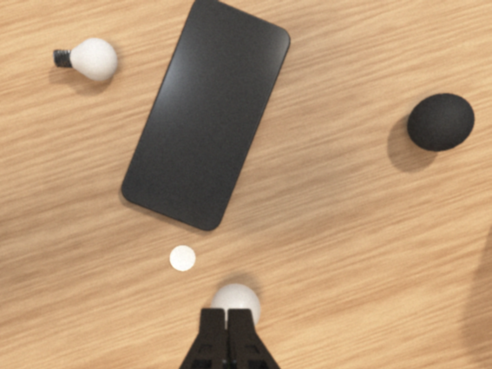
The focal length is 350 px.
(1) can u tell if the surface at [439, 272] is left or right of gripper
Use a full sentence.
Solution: The surface at [439, 272] is positioned to the gripper's right.
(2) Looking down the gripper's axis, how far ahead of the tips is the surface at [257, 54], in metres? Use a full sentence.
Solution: Along where the gripper points, the separation between its tips and the surface at [257, 54] is 0.125 m.
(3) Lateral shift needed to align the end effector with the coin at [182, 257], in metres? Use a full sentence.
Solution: Measured left/right from the fingertips, the coin at [182, 257] sits 0.029 m left.
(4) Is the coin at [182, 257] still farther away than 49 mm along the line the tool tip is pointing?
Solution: Yes.
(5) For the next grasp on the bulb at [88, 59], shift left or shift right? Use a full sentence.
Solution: To grasp the bulb at [88, 59], the jaws have to slide left.
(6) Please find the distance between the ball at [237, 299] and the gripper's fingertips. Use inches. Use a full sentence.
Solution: The ball at [237, 299] sits 3.0 in from the gripper's fingertips.
